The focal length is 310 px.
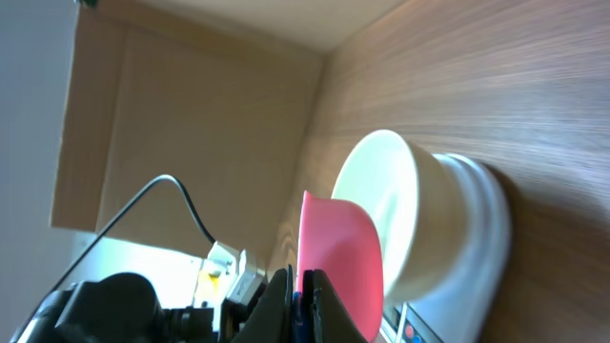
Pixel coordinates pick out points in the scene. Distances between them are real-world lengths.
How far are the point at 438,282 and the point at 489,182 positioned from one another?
9.5 centimetres

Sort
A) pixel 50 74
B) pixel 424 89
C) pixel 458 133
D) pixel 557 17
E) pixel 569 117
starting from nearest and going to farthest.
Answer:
pixel 569 117 < pixel 557 17 < pixel 458 133 < pixel 424 89 < pixel 50 74

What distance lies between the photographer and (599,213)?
0.20 m

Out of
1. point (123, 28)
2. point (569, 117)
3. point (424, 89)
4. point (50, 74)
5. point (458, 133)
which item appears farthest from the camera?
point (50, 74)

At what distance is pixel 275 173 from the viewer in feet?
3.43

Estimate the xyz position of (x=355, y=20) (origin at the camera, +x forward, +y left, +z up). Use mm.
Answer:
(698, -120, 341)

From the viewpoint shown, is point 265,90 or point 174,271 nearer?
point 265,90

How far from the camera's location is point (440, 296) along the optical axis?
0.28 meters

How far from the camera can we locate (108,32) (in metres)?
0.90

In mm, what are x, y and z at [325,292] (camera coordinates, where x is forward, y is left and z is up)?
(75, -6, -30)

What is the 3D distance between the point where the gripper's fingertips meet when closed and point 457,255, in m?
0.20

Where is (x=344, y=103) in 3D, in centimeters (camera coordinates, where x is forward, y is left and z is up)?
(72.6, -10.0, 15.8)

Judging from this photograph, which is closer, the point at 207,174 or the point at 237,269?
the point at 237,269

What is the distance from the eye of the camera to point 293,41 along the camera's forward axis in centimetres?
95.3

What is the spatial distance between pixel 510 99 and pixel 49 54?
57.29 inches

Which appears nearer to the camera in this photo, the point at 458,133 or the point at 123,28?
the point at 458,133

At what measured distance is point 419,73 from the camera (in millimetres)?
439

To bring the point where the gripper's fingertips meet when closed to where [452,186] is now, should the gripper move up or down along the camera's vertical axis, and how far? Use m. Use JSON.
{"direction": "up", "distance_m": 0.022}

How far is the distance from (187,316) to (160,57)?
84.8 centimetres

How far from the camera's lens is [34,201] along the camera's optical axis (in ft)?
3.96

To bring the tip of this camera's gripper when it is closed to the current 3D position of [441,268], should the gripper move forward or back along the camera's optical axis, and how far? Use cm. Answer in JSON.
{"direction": "forward", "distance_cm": 15.0}

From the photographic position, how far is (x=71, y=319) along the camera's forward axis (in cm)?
23.7

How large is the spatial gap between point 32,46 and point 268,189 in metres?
1.01

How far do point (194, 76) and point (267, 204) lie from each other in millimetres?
471

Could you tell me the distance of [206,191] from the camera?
3.352ft

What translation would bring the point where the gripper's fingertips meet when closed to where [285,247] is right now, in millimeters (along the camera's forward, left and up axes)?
(850, 50, -199)

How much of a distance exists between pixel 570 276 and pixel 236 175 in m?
0.91
